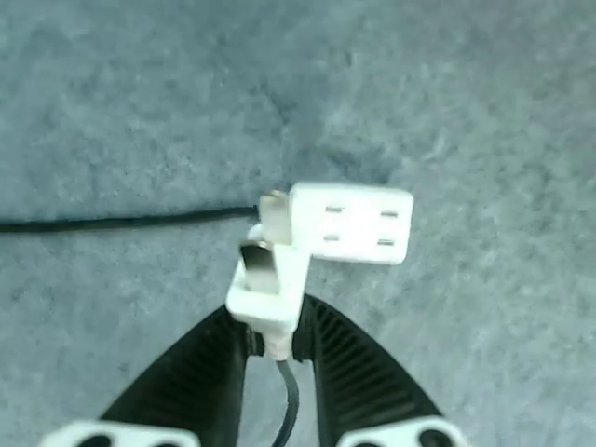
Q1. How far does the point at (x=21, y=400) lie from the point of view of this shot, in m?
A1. It's about 0.202 m away.

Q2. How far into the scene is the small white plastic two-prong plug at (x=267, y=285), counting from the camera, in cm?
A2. Estimated at 10.6 cm.

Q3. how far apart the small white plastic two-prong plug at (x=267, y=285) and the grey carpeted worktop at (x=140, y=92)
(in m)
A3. Estimated: 0.108 m.

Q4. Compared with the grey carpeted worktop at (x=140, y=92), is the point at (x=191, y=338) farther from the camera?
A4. no

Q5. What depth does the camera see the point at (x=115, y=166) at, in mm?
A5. Looks like 175 mm.

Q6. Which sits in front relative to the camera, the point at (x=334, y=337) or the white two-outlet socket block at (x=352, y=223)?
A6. Closer: the point at (x=334, y=337)

